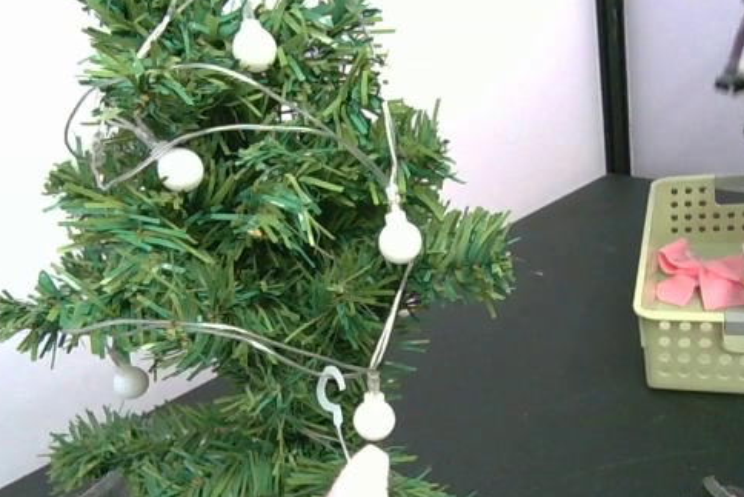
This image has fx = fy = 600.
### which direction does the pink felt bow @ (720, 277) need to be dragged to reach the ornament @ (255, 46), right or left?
Left.

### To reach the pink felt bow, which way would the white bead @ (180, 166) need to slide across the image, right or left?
Right.

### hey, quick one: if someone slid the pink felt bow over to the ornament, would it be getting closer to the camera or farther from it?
Closer.

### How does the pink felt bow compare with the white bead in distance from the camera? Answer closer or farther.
Farther.

